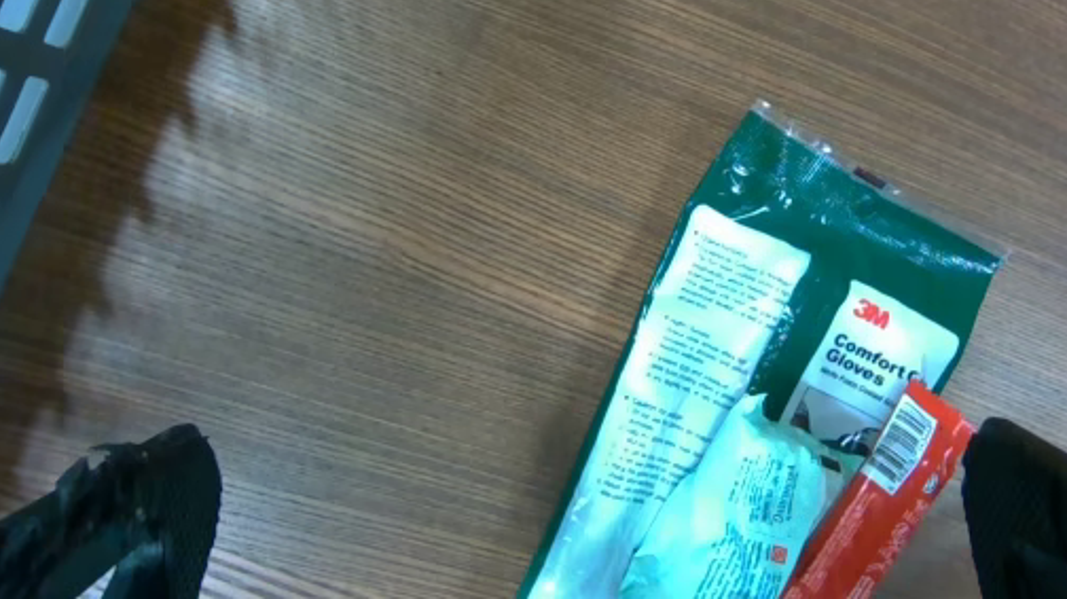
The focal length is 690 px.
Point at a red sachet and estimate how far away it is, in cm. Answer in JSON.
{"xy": [856, 545], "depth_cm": 23.6}
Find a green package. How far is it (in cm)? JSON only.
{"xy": [814, 295], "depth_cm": 27.2}
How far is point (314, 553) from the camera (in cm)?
25.7
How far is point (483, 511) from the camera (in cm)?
26.7
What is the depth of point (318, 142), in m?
0.255
